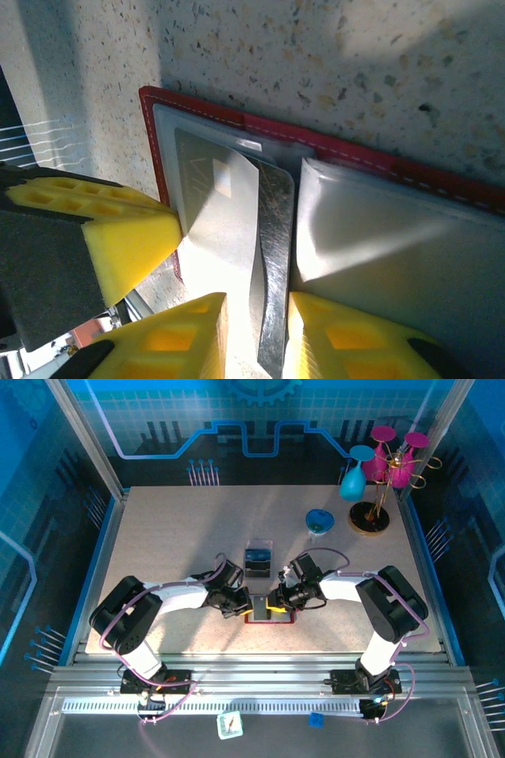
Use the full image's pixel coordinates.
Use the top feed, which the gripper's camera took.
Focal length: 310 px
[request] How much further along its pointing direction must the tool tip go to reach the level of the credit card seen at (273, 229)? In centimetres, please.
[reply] 0.6 cm
